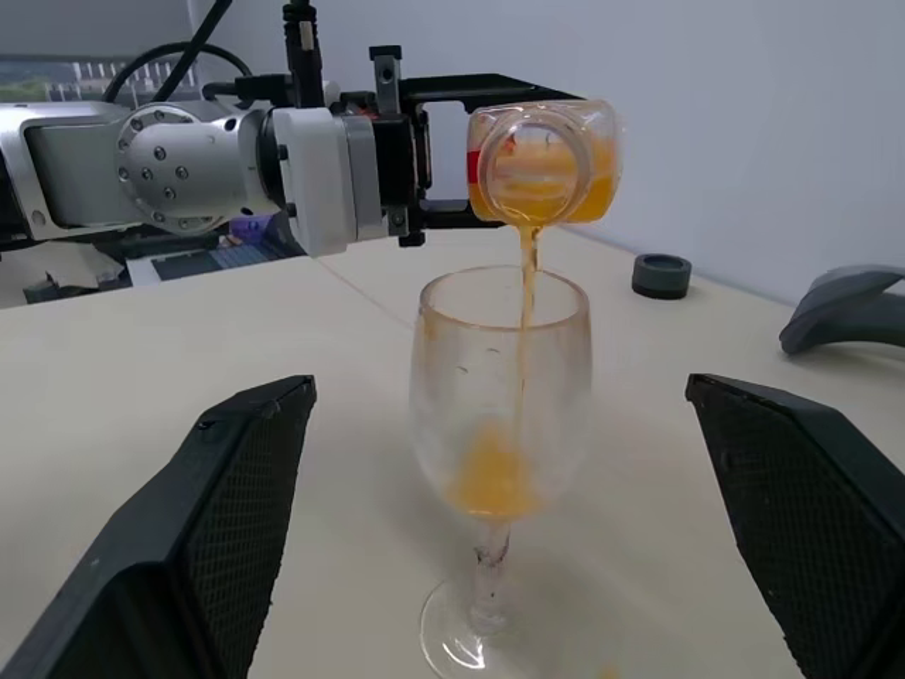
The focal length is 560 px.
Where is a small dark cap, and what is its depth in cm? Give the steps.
Pixel: (659, 275)
Edges: (632, 272), (689, 280)
Apparent size = sqrt((689 - 632)^2 + (280 - 272)^2) = 58 px
True size: about 5.8 cm
Depth = focal length * true size / apparent size = 560 * 5.8 / 58 = 56.0 cm
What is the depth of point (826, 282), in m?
0.46
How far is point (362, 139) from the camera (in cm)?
20.2
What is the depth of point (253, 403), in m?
0.08
